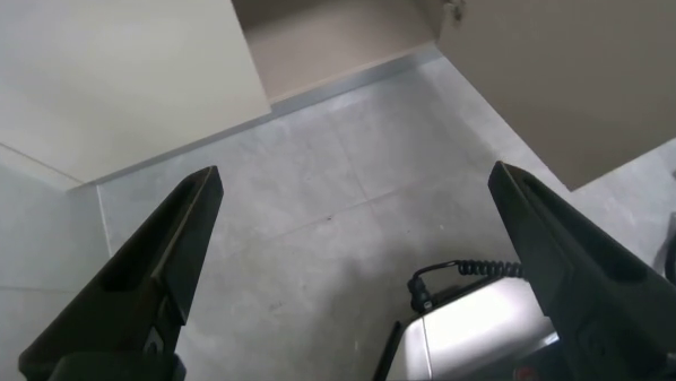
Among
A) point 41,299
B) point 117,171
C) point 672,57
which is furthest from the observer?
point 117,171

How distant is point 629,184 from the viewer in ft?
2.58

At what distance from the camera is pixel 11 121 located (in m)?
0.50

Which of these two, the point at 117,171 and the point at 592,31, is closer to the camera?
the point at 592,31

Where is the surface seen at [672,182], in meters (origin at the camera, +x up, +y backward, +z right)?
(0.017, -0.792, 0.706)

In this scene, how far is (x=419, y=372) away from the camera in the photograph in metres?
0.46

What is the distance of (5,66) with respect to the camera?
0.42 meters

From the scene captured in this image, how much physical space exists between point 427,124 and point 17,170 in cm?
75.9

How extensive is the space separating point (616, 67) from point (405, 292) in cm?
48.4

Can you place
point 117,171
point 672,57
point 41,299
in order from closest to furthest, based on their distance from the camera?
point 672,57 < point 41,299 < point 117,171

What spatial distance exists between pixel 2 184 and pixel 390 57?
70.8 centimetres

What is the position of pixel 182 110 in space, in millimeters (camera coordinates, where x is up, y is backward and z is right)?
(137, -628, -266)

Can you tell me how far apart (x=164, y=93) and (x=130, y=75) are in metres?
0.07

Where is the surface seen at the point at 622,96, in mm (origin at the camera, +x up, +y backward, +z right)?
(118, -472, 359)

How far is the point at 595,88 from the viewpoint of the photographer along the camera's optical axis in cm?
50.1

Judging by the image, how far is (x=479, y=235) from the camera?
75.2 cm

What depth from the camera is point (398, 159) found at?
0.79m

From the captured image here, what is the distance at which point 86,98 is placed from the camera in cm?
51.5

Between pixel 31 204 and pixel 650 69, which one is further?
pixel 31 204

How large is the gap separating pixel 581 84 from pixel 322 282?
531 millimetres

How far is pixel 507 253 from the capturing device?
733mm

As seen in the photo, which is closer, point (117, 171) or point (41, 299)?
point (41, 299)

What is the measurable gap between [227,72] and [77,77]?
203 mm
